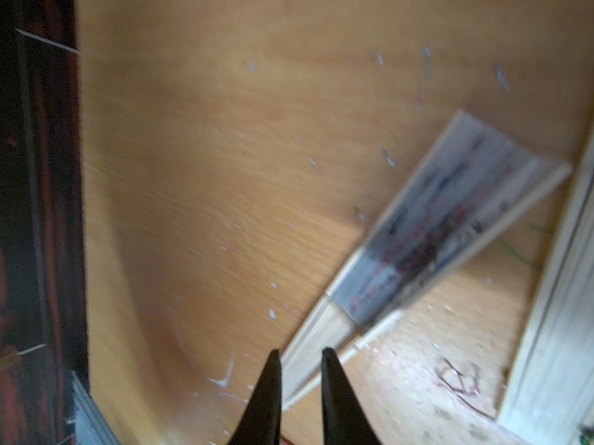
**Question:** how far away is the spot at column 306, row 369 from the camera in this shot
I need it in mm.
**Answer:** 167 mm

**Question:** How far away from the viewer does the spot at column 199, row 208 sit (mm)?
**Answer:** 216 mm

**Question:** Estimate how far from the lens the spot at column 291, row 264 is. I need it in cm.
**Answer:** 16.7 cm

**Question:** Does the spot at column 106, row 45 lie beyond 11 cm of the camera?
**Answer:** yes

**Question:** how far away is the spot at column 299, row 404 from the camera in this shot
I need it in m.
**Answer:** 0.174 m

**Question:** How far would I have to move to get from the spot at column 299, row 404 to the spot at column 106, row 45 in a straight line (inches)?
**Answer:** 15.5 in

